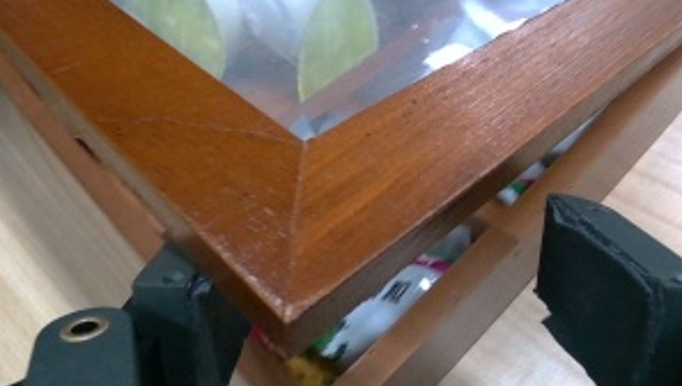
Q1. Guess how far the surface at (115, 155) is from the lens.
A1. 8.3 centimetres.

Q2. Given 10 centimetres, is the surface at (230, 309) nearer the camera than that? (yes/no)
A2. Yes.

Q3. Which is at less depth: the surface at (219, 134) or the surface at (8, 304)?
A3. The surface at (219, 134).

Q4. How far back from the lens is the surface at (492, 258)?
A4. 11.5 centimetres.

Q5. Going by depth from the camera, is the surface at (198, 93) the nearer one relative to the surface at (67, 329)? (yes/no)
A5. No.

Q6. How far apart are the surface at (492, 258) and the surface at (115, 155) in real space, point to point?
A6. 8.2 centimetres.

